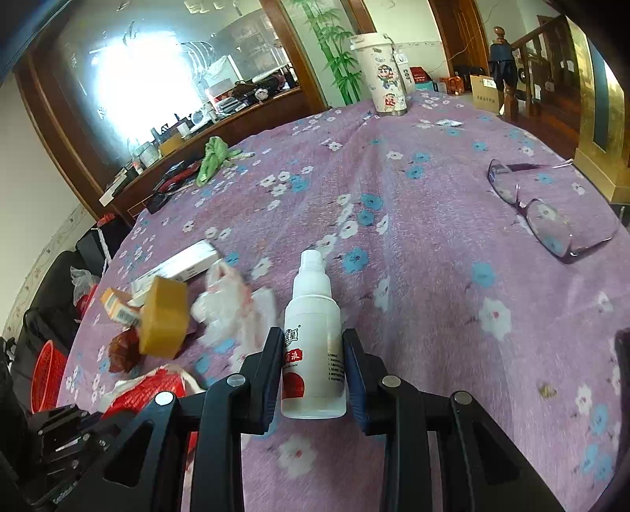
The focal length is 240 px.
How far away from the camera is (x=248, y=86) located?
0.662m

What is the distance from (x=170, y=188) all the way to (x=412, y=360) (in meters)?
0.656

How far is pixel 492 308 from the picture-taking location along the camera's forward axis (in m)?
0.120

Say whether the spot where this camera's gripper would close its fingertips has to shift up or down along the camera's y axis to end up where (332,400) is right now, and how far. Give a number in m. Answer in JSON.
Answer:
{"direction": "down", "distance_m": 0.019}

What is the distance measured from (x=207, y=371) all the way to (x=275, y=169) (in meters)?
0.323

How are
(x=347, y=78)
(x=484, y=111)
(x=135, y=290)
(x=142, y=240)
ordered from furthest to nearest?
(x=347, y=78)
(x=142, y=240)
(x=484, y=111)
(x=135, y=290)

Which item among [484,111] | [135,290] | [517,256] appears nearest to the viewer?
[517,256]

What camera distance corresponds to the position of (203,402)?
69 mm

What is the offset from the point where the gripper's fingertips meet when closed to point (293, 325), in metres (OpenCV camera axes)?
(-0.009, -0.011, -0.016)

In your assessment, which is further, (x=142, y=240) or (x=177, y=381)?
(x=142, y=240)

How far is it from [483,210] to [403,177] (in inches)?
3.74

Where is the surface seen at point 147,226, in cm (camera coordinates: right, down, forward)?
(-39.6, -11.0, 48.3)

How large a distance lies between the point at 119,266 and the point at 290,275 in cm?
45.6

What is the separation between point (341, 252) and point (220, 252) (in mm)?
150

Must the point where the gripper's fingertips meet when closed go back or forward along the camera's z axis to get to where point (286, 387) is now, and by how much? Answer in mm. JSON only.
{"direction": "back", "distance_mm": 31}

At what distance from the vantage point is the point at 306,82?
606 millimetres

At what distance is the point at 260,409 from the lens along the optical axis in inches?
2.71

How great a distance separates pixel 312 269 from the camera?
13.9cm

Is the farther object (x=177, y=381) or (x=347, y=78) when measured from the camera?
(x=347, y=78)

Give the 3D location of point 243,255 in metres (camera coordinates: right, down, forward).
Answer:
(-0.071, -0.017, 0.249)

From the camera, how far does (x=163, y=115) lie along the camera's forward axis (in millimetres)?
774

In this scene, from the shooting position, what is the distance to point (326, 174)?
30.0 cm

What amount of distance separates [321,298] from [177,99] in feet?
3.693

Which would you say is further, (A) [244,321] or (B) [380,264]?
(B) [380,264]

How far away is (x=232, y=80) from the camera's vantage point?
0.689 metres

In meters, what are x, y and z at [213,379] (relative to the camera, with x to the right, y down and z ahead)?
(-0.075, 0.083, 0.162)

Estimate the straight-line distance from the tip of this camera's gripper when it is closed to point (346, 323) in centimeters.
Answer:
3.5
